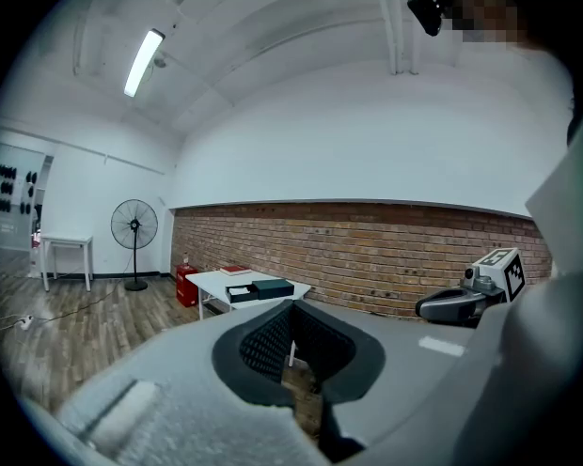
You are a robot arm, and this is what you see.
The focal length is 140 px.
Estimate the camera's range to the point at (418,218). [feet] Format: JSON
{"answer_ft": 2.6}
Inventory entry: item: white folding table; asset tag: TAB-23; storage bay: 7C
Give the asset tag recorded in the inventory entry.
TAB-23
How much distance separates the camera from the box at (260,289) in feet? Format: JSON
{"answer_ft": 2.5}
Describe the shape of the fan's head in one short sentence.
The fan's head is round.
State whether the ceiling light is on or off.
On
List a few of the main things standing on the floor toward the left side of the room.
A pedestal fan, a small white table, a red box
